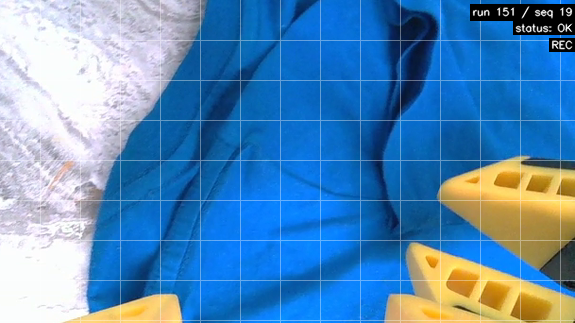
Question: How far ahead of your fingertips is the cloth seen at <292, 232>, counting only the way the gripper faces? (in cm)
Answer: For the fingertips to be even with the cloth seen at <292, 232>, the arm must advance 7.9 centimeters.

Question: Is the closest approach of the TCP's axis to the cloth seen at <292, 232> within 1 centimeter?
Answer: no

